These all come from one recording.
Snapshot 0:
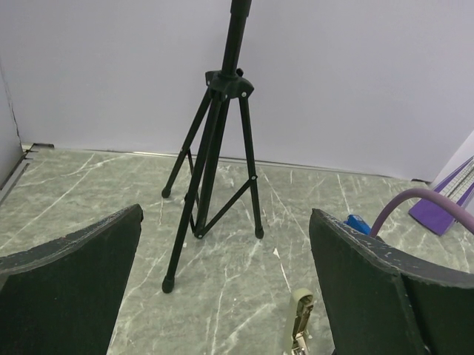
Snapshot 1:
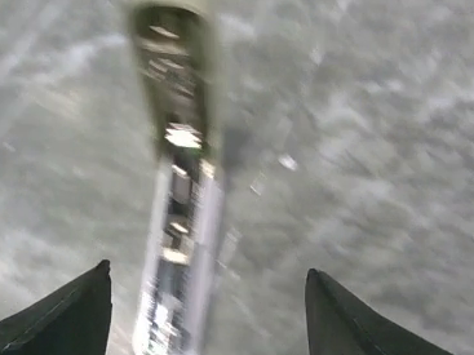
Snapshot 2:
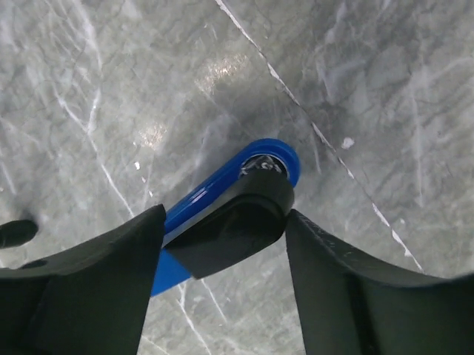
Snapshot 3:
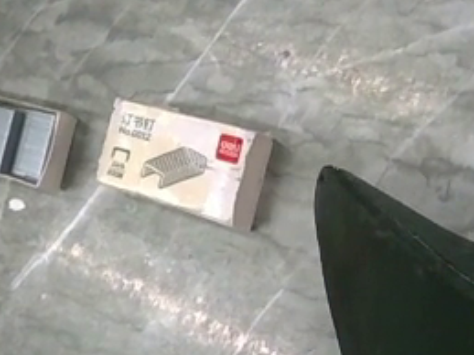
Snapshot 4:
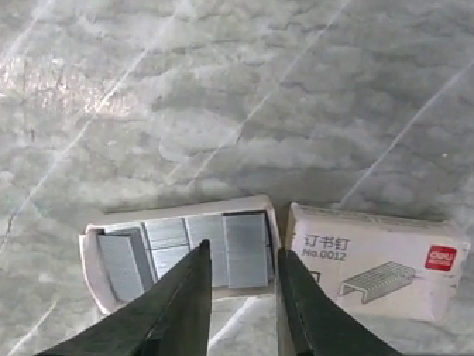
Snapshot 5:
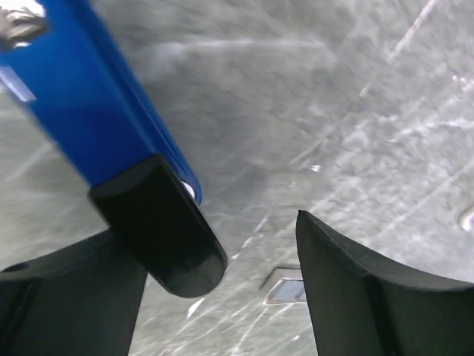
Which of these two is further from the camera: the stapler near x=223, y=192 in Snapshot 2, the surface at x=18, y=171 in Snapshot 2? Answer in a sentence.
The surface at x=18, y=171 in Snapshot 2 is the more distant one.
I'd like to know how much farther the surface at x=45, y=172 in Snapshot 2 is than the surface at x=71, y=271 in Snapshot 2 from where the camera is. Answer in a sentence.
The surface at x=45, y=172 in Snapshot 2 sits 13.0 centimeters further back.
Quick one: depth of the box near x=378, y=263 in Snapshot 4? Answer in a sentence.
Its depth is about 16.5 centimeters.
